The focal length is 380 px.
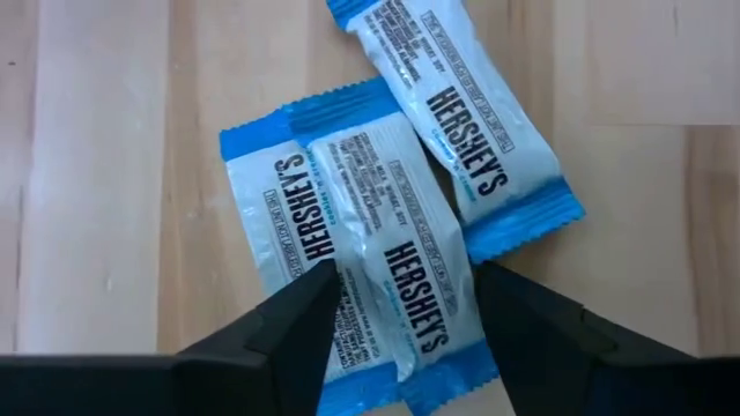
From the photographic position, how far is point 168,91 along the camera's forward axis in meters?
0.113

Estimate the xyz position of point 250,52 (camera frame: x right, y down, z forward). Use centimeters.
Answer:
(-3.7, -4.8, 11.2)

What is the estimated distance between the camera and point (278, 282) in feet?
0.329

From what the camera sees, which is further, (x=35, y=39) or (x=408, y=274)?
(x=35, y=39)

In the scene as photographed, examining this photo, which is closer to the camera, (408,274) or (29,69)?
(408,274)

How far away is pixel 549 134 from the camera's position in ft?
0.358

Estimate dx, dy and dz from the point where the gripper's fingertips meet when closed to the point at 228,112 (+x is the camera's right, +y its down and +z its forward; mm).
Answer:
(-54, -49, 3)

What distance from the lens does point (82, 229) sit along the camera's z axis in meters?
0.113

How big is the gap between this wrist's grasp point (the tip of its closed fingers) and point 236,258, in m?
0.051

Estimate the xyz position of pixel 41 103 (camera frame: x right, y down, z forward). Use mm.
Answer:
(-102, -33, 114)

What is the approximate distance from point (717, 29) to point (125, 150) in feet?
0.589

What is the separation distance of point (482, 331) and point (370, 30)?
0.280 ft

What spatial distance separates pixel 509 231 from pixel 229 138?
0.261 feet

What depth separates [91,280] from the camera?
113mm

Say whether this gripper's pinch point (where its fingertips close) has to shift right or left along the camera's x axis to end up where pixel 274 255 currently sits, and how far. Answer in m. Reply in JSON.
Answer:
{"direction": "left", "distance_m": 0.036}

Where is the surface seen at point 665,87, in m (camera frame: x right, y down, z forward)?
(0.086, -0.036, 0.109)

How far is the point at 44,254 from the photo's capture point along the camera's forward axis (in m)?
0.114

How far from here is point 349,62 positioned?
0.111m

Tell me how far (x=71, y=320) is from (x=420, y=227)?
11.0 centimetres

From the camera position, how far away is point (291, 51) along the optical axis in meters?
0.112

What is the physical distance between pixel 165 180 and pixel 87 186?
25mm

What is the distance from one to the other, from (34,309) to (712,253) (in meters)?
0.204

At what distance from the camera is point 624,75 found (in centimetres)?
10.9

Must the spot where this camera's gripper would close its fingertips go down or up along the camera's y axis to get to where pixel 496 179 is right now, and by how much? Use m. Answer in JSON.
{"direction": "up", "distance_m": 0.027}
